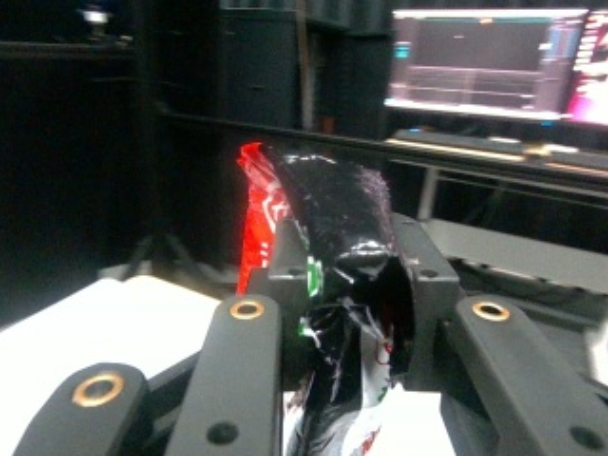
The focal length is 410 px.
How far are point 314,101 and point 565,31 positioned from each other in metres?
0.996

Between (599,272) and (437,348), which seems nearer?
(437,348)

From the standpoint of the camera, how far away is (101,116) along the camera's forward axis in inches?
55.52

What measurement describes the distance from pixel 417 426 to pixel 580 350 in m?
1.576

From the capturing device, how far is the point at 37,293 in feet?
4.535

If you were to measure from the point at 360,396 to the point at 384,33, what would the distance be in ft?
6.500

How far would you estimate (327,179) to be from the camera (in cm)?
10.5

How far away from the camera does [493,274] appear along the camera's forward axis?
2217 millimetres

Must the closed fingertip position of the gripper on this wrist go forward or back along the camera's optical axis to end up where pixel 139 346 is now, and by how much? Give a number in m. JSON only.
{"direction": "forward", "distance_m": 0.468}

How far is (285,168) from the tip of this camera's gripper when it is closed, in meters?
0.027

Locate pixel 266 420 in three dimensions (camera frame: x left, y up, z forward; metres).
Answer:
(0.005, -0.024, 0.050)

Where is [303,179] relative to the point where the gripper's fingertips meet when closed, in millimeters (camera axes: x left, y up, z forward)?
(9, 19, -7)

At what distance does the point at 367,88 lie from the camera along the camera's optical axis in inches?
75.79

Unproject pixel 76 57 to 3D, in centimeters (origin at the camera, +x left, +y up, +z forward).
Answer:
(70.8, 53.0, 127.6)

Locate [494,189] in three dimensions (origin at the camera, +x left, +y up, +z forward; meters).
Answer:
(-0.887, 0.181, 1.915)

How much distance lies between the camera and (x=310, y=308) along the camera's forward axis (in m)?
0.078

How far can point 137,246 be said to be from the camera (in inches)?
66.58

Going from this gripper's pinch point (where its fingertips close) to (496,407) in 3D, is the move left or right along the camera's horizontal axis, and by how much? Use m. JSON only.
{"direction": "right", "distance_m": 0.018}

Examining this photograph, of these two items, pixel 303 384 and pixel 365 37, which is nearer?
pixel 303 384

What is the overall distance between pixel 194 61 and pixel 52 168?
591 millimetres

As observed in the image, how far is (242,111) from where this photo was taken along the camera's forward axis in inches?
67.56

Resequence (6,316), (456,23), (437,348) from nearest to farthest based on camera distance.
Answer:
(437,348) < (6,316) < (456,23)

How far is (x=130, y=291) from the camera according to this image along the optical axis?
706mm

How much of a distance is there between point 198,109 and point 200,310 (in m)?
1.032

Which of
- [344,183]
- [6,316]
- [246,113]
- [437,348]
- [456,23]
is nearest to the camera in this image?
[437,348]

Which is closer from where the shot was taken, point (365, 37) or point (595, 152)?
point (595, 152)

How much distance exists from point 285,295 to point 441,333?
0.098 ft
